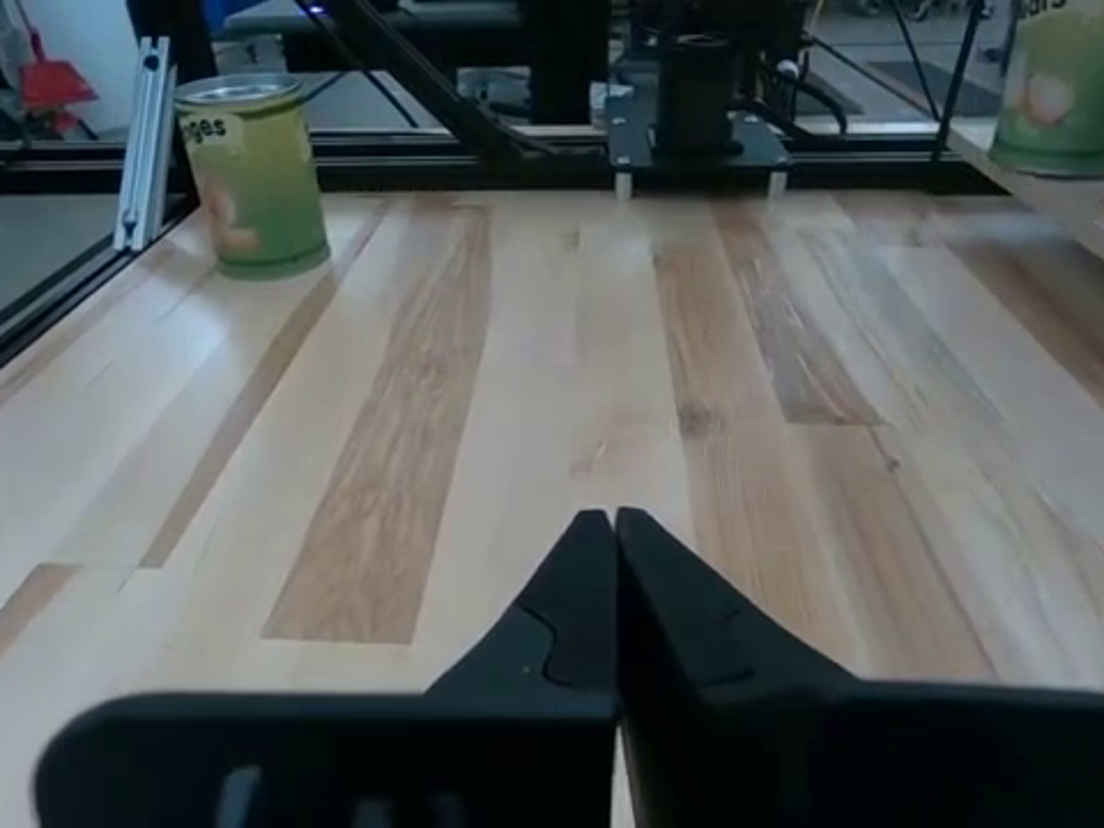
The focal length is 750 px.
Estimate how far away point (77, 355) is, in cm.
37.6
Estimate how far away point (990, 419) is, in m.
0.304
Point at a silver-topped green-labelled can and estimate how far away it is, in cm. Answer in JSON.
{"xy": [240, 123], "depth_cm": 38.6}
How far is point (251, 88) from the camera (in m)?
0.399
